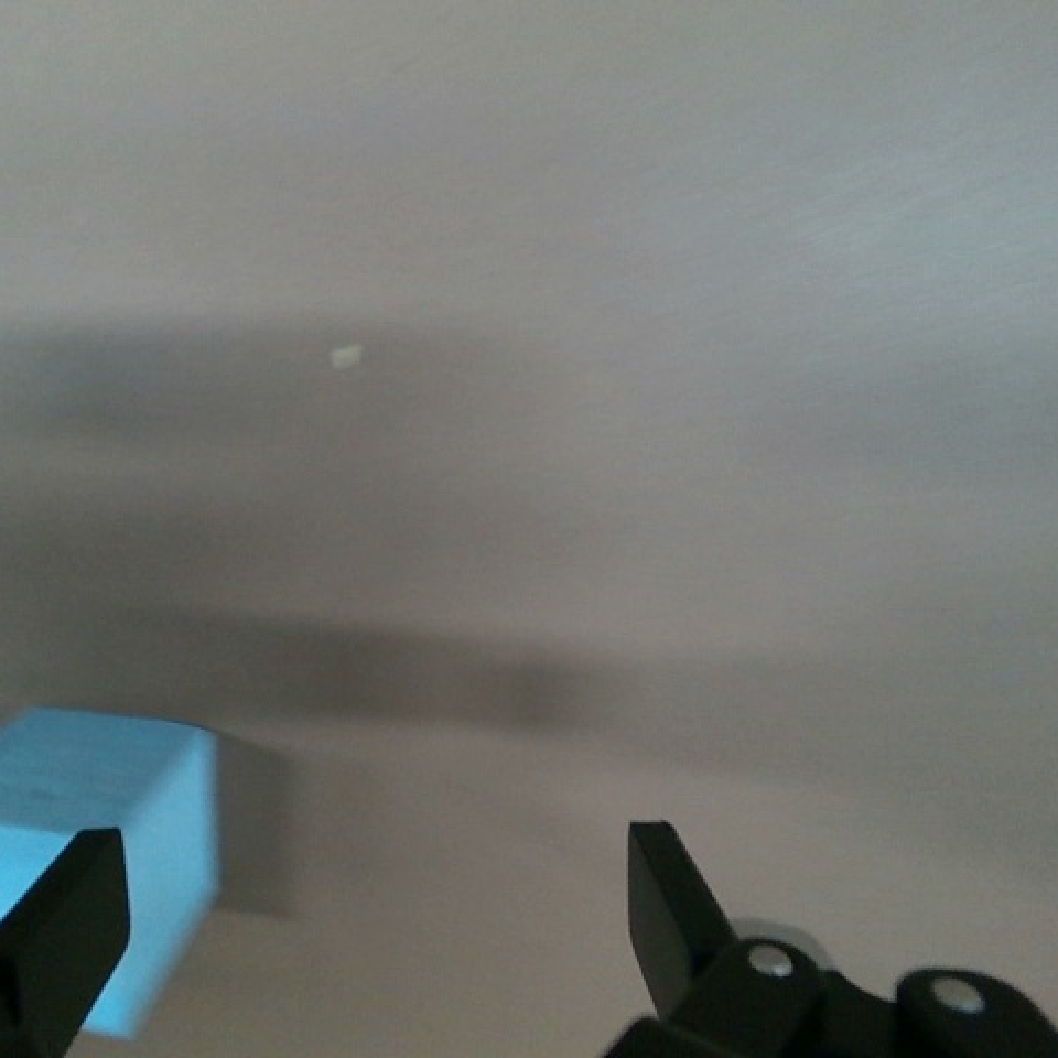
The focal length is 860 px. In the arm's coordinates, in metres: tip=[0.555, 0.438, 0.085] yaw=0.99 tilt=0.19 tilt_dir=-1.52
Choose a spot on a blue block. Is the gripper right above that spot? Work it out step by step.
Blue block: at (60, 772)
Spot straight below the gripper: (440, 674)
Gap right in the image ≈ -0.100 m
Gap up in the image ≈ -0.019 m
Image right, in the arm's axes = (cos(yaw), sin(yaw)) = (cos(0.99), sin(0.99)) = (0.549, 0.836)
Image up, in the arm's axes = (-sin(yaw), cos(yaw)) = (-0.836, 0.549)
Move = gap right * image right + gap up * image up = -0.100 * (0.549, 0.836) + (-0.019) * (-0.836, 0.549) = (-0.039, -0.094) m
Target = tip + move = (0.555, 0.438) + (-0.039, -0.094) = (0.516, 0.344) m
Length of the move = sqrt((-0.039)^2 + (-0.094)^2) = 0.102 m
Lined up (within 0.02 m)? 0.102 >= 0.02, so no
